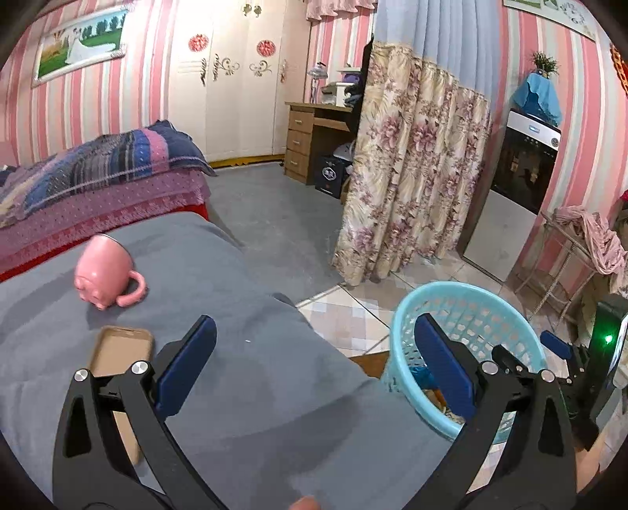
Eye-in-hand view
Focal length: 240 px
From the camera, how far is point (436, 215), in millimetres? ~1087 mm
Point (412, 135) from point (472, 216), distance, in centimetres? ~99.5 cm
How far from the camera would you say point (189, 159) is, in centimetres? ~95.9 cm
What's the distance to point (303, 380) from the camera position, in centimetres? ~20.0 cm
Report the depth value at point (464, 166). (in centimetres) ~94.9 cm
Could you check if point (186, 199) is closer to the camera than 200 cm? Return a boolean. true
